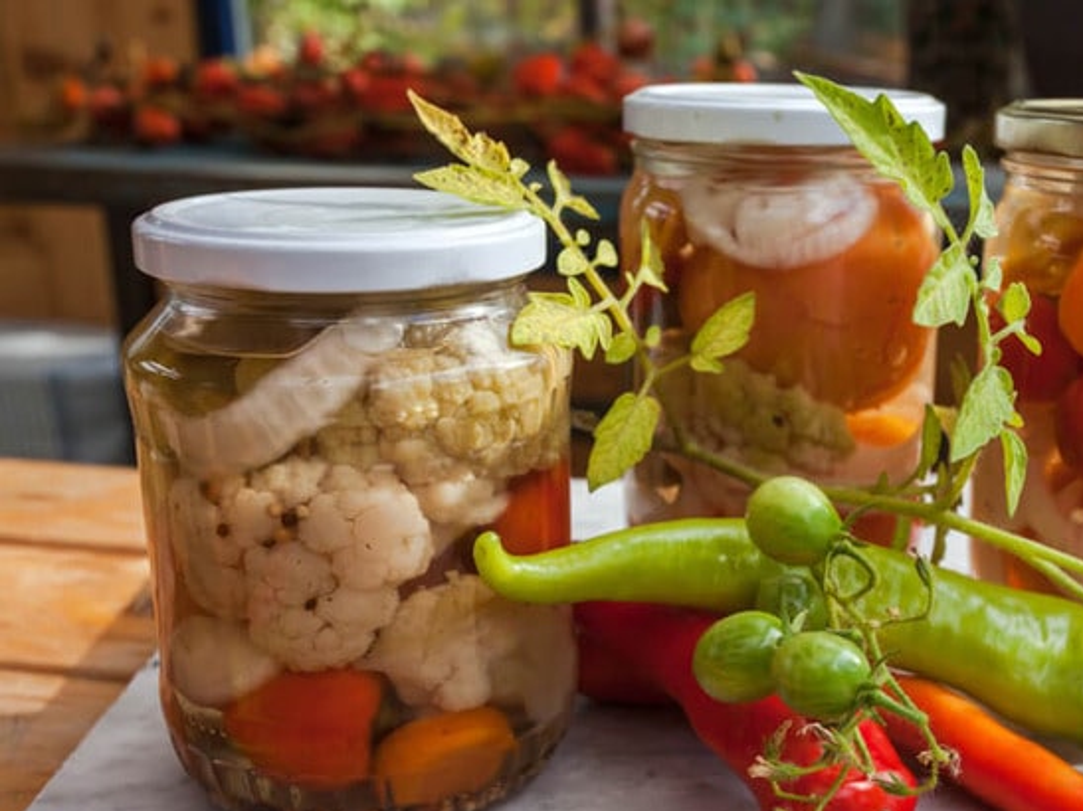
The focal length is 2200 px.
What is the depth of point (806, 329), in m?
0.536
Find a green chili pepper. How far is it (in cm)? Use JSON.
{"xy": [931, 637], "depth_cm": 50.7}
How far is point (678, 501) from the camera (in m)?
0.568
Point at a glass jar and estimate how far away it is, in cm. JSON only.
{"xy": [351, 503], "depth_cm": 45.1}
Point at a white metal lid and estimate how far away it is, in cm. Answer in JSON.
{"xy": [333, 240], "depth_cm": 44.2}
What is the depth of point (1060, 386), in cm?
51.8
